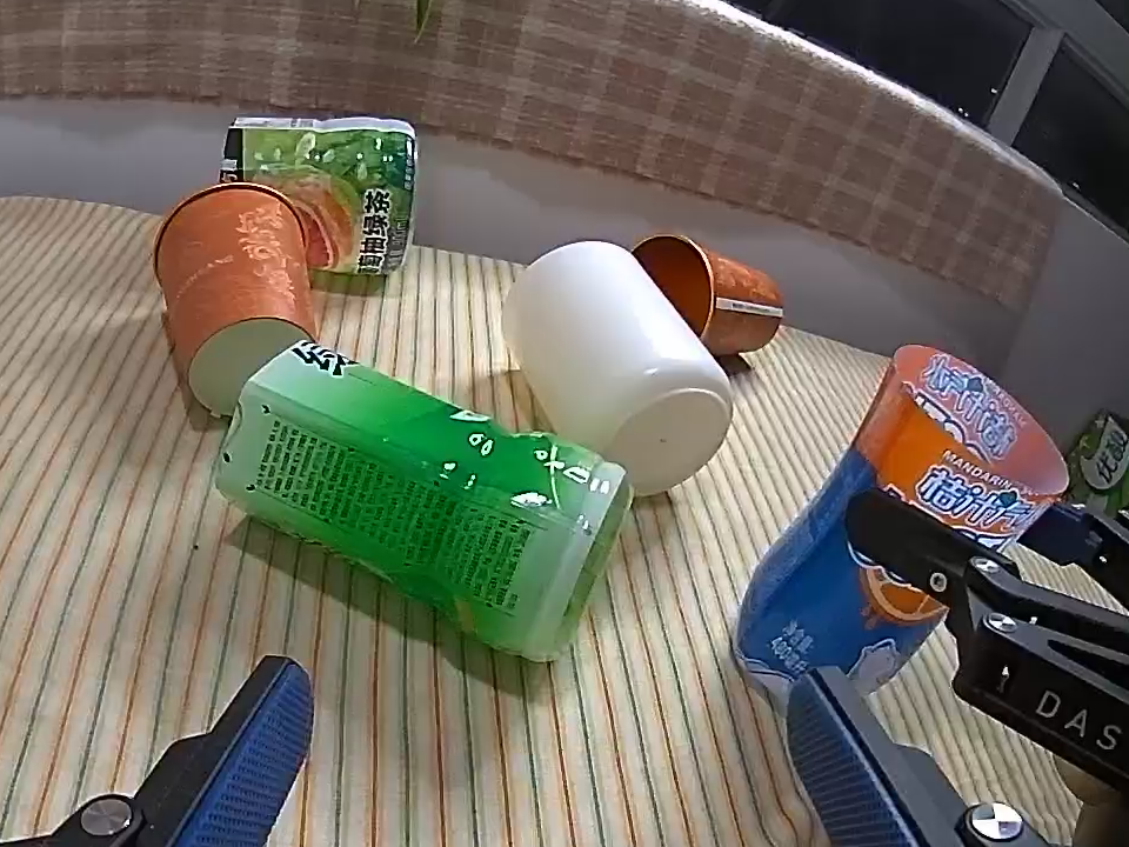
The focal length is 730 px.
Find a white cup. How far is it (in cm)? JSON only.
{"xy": [618, 379], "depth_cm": 25.8}
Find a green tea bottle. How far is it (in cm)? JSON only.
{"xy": [329, 191], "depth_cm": 30.7}
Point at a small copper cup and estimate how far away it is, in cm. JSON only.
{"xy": [712, 302], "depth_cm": 34.8}
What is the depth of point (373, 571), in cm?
21.2
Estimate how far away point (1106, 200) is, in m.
1.310
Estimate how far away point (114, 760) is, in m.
0.158
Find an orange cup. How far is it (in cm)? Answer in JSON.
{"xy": [235, 297], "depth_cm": 23.5}
